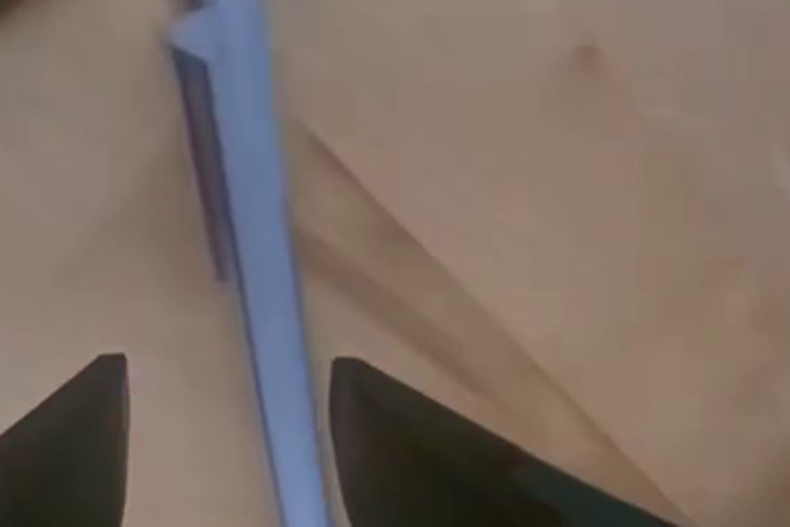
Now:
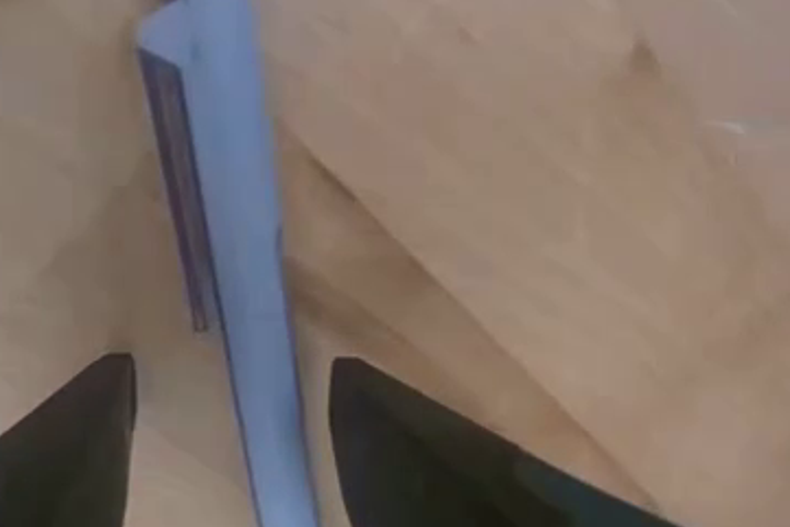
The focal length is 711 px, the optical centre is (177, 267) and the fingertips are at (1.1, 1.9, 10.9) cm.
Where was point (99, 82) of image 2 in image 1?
[141, 73]
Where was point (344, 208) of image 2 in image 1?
[341, 180]
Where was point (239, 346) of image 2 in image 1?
[254, 304]
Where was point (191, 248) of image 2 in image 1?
[214, 213]
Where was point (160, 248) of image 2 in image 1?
[189, 212]
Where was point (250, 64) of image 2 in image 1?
[264, 60]
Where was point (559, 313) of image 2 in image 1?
[523, 272]
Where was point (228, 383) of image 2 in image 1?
[244, 328]
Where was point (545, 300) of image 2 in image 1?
[512, 261]
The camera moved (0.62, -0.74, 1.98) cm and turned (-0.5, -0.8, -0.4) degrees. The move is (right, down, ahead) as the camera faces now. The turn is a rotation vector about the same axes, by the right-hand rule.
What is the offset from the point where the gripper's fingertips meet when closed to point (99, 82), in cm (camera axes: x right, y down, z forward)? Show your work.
Match in image 1: (141, 73)
Lens distortion: small
Corrected for the turn = (141, 73) rotated by (0.5, 0.8, 0.4) degrees = (152, 66)
Shift in x = 152 - 99 = 53 px
Pixels from centre = 152 - 177 = -25 px
Depth = (focal length × move right - pixels from centre × move ahead) / shift = (711 × 0.62 - (-25) × 1.98) / 53 = (440.82 - (-49.5)) / 53 = 490.32 / 53 = 9.3 cm
Right of the camera = (x - centre x) × depth / focal length = (99 - 177) × 9.3 / 711 = -1.0 cm
Down from the camera = (y - centre y) × depth / focal length = (82 - 267) × 9.3 / 711 = -2.4 cm
Offset = (right, down, depth) - fingertips = (-1.0, -2.4, 9.3) - (1.1, 1.9, 10.9) = (-2.1, -4.3, -1.6) cm
Between the fingers? no
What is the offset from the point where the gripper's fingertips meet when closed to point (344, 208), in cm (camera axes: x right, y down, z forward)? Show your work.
Match in image 1: (341, 180)
Lens distortion: small
Corrected for the turn = (341, 180) rotated by (0.5, 0.8, 0.4) degrees = (352, 175)
Shift in y = 175 - 208 = -33 px
Pixels from centre = 175 - 267 = -92 px
Depth = (focal length × move down - pixels from centre × move ahead) / shift = (711 × (-0.74) - (-92) × 1.98) / (-33) = (-526.14 - (-182.16)) / (-33) = -343.98 / (-33) = 10.4 cm
Right of the camera = (x - centre x) × depth / focal length = (344 - 177) × 10.4 / 711 = 2.4 cm
Down from the camera = (y - centre y) × depth / focal length = (208 - 267) × 10.4 / 711 = -0.9 cm
Offset = (right, down, depth) - fingertips = (2.4, -0.9, 10.4) - (1.1, 1.9, 10.9) = (1.3, -2.8, -0.5) cm
Between the fingers? no
